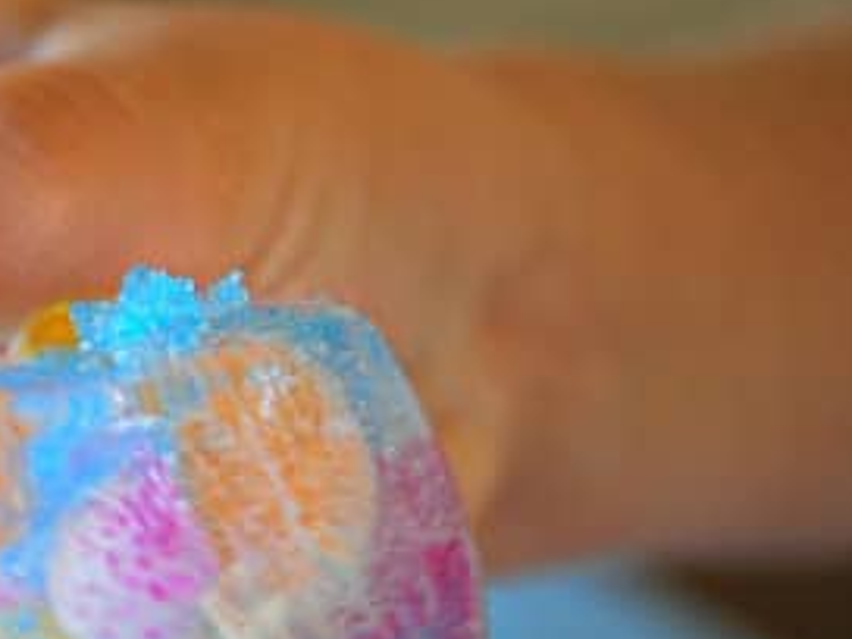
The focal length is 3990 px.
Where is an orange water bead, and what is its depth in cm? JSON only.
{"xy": [277, 465], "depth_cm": 24.2}
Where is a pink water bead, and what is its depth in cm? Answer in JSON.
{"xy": [421, 577], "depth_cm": 24.6}
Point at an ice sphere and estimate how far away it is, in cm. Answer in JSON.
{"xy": [20, 628], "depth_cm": 23.6}
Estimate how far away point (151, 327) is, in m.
0.246
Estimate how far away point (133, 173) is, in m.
0.264
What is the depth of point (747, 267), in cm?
36.2
